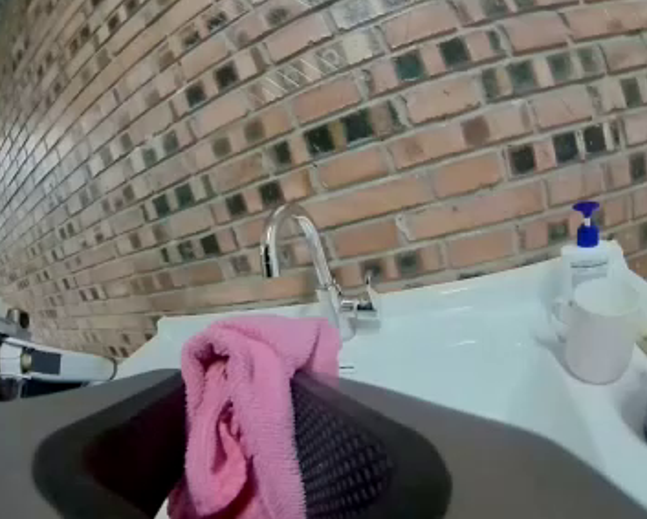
Query: Depth estimate for the spot at pixel 310,235, please. (in centimeters) Digits only.
Result: 42.9
Query: depth of the spot at pixel 134,173
(in centimeters) Digits only.
Result: 54.1
Query: Which one is closer to the lens, the spot at pixel 429,85 or the spot at pixel 253,184, in this image?
Result: spot at pixel 429,85
Query: how far away is the spot at pixel 233,391 from the camera in this shot
(in centimeters) Digits only.
Result: 9.4
Query: Is the gap between the camera and the spot at pixel 453,277 smaller than 20 cm?
Result: no
